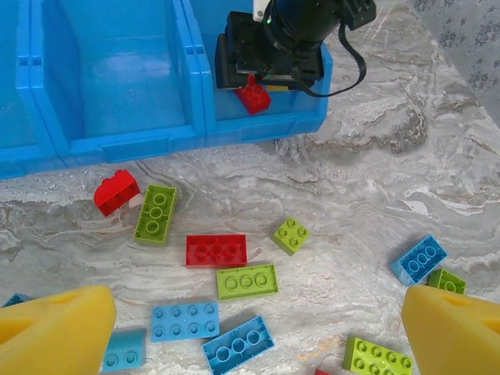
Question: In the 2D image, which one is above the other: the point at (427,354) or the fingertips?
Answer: The fingertips appear above the point at (427,354) in the 2D image.

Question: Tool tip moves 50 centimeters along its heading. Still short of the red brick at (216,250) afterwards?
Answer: No

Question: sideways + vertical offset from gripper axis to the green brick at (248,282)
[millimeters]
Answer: To center the green brick at (248,282) on the tool axis, the gripper moves 10 millimeters to the left and 161 millimeters down.

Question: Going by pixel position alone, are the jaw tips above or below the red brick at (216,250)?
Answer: In the image, the jaw tips are below the red brick at (216,250).

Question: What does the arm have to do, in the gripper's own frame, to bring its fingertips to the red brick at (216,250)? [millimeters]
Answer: In the gripper's frame, the offset from the fingertips to the red brick at (216,250) is 43 millimeters to the left, 130 millimeters down and 198 millimeters forward.

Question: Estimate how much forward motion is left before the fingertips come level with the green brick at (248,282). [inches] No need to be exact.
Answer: Roughly 7 inches ahead of the tips.

